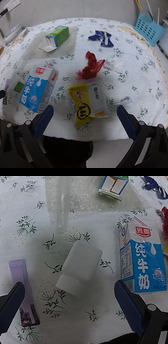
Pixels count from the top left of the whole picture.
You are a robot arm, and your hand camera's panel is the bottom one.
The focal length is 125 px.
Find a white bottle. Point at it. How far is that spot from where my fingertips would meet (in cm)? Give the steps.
Where the fingertips would meet: pixel (69, 283), depth ≈ 13.1 cm
White bottle: pixel (80, 266), depth ≈ 16.1 cm
Ahead = object depth - fingertip depth = 16.1 - 13.1 = 3.0 cm
Right of the fingertips ≈ 1.5 cm
Down from the fingertips ≈ -1.4 cm
Distance = √(ahead² + right² + down²) = √(3.0² + 1.5² + (-1.4)²) = 3.6 cm
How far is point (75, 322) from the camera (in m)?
0.161
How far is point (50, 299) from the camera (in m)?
0.172
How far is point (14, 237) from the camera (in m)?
0.204
